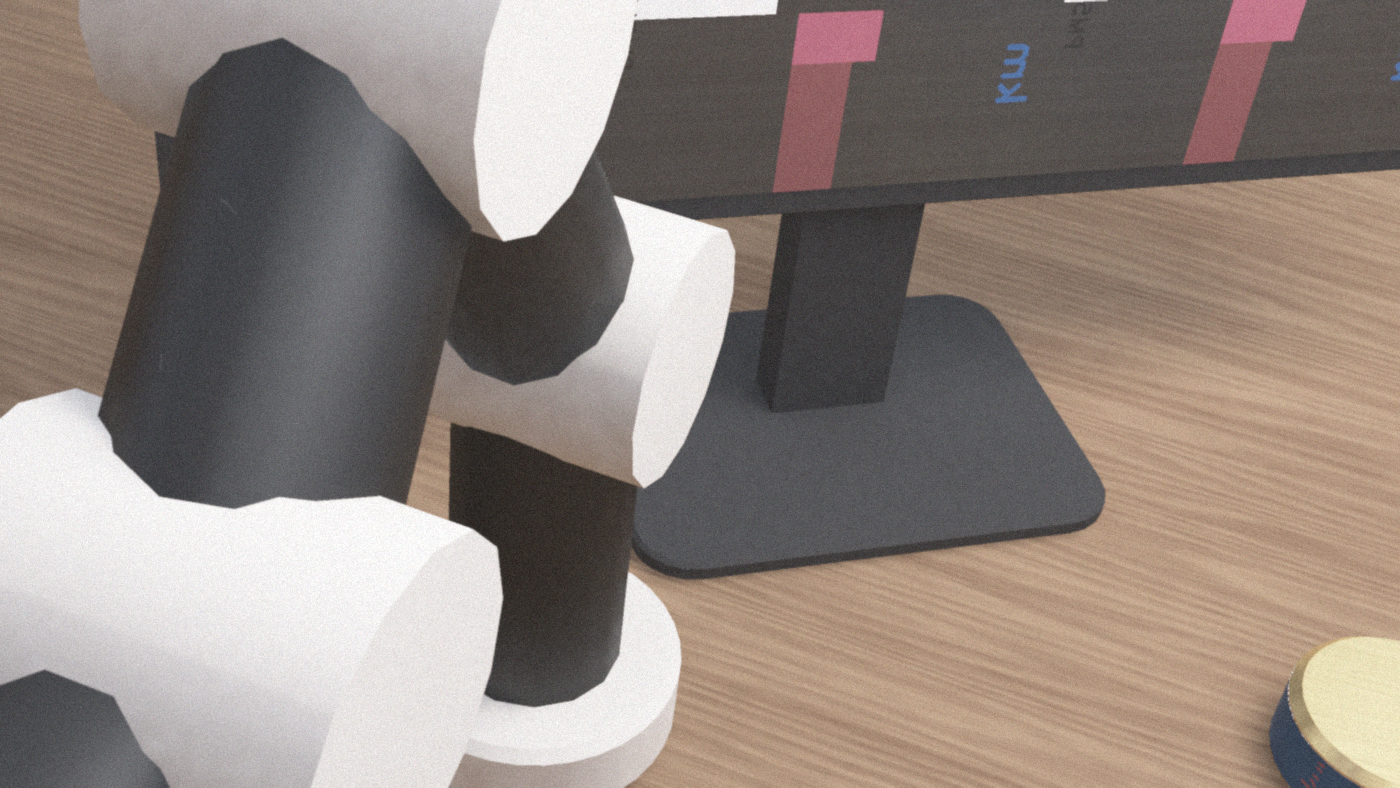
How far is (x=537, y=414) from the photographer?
56.6 cm

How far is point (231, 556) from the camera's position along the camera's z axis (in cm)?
34.2

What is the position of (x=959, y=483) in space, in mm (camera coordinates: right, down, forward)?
(116, 40, 825)

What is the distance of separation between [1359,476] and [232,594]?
66.6cm

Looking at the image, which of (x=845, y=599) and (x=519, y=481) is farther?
(x=845, y=599)

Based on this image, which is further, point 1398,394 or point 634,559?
point 1398,394

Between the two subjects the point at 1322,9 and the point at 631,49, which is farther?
the point at 1322,9

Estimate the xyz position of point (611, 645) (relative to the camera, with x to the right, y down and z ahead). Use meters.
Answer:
(-0.032, 0.091, 0.674)

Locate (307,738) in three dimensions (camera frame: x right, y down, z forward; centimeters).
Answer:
(-6.9, 6.1, 32.7)

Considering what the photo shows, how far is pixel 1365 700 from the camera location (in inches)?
28.02

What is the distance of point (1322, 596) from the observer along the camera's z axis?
80.6 cm

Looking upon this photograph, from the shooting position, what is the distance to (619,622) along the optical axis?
0.675m

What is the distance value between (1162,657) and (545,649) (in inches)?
10.78

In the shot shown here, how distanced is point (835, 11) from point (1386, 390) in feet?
1.290

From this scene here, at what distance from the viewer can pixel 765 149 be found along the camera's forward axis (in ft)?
2.433

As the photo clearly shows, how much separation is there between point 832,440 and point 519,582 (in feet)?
0.809

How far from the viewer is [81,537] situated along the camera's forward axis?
34.6 centimetres

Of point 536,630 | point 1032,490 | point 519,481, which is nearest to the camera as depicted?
point 519,481

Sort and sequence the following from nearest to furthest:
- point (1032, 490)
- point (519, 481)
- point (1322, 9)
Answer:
point (519, 481)
point (1322, 9)
point (1032, 490)

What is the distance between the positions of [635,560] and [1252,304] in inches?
15.41

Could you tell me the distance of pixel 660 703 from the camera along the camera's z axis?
678mm

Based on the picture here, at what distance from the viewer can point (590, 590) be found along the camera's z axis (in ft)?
2.098

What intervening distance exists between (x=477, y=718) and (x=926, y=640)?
0.200 meters
